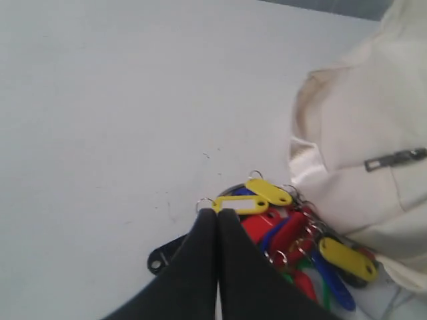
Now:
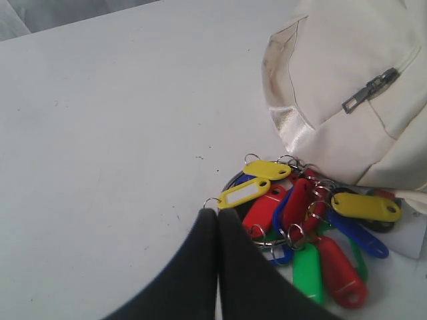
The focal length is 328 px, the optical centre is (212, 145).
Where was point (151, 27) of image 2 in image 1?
[198, 14]
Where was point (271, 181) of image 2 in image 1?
[269, 204]
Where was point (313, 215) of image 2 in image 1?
[300, 250]
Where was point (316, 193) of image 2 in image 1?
[309, 230]
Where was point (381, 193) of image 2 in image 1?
[363, 251]
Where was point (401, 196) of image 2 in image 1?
[381, 260]
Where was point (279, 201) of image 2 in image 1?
[272, 225]
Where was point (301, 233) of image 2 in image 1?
[284, 262]
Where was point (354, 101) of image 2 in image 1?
[377, 162]
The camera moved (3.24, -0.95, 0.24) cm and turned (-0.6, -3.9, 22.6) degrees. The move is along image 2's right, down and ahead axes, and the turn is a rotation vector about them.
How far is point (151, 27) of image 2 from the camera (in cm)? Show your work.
Same point in image 1: (198, 14)
Lens distortion: small
Without the rotation = (198, 14) rotated by (0.6, 3.9, -22.6) degrees = (170, 22)
Disparity in x = 170 - 151 = 19 px
Pixels from centre = 170 - 212 = -42 px
Depth = (focal length * move right - pixels from centre * move ahead) / disparity = (328 * 3.24 - (-42) * 0.24) / 19 = (1062.72 - (-10.08)) / 19 = 1072.8 / 19 = 56.5 cm
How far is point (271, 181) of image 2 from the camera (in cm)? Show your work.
Same point in image 1: (269, 204)
Lens distortion: small
Without the rotation = (269, 204) rotated by (0.6, 3.9, -22.6) degrees = (310, 170)
Disparity in x = 310 - 271 = 39 px
Pixels from centre = 310 - 212 = 98 px
Depth = (focal length * move right - pixels from centre * move ahead) / disparity = (328 * 3.24 - 98 * 0.24) / 39 = (1062.72 - 23.52) / 39 = 1039.2 / 39 = 26.6 cm
